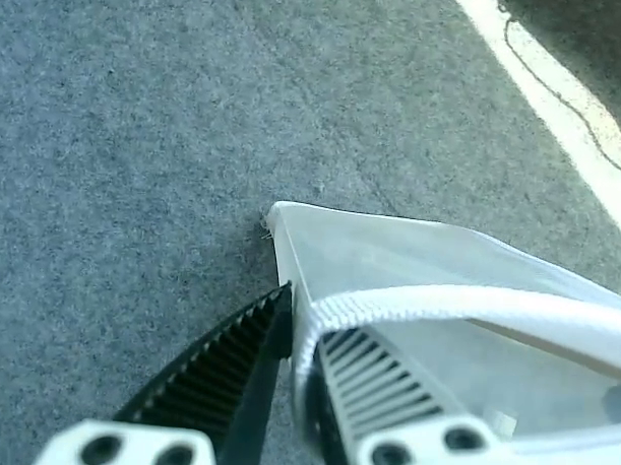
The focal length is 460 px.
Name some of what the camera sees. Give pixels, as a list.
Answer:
- white woven rim band (440, 302)

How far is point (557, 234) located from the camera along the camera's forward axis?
0.331 m

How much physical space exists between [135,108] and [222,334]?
24.5 cm

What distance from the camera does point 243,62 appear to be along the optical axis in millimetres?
328

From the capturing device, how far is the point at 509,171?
13.23 inches

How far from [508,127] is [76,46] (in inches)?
12.29

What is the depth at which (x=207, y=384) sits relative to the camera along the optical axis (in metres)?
0.095

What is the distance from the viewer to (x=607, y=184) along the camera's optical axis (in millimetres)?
344

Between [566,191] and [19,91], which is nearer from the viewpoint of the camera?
[19,91]

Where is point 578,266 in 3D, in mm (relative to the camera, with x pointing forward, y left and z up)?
(327, -190, -24)

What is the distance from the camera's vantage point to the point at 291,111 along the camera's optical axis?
1.065 feet

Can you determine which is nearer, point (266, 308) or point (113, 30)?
point (266, 308)

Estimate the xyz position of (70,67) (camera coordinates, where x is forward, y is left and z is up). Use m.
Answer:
(0.309, 0.162, 0.111)

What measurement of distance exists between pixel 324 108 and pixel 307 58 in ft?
0.132

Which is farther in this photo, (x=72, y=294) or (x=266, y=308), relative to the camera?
(x=72, y=294)

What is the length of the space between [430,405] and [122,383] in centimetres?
23.8

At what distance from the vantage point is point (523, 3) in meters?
0.369

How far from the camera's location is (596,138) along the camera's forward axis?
351 mm
